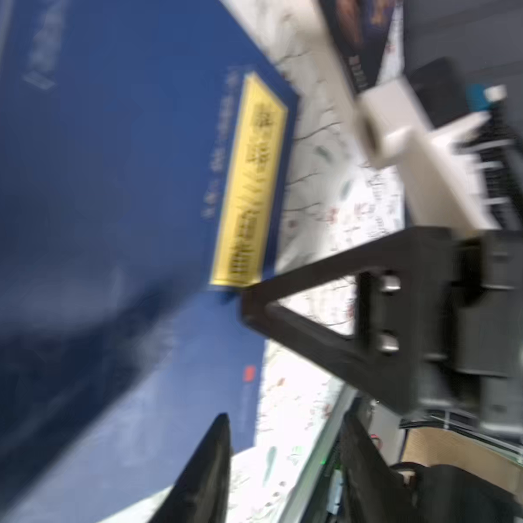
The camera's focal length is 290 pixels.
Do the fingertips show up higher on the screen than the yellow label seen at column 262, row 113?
No.
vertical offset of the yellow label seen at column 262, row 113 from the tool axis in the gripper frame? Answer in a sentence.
That's 8.3 cm up, gripper frame.
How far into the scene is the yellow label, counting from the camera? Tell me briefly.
Roughly 15.5 cm.
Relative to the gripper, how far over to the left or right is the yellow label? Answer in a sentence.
It's 1.1 cm left.
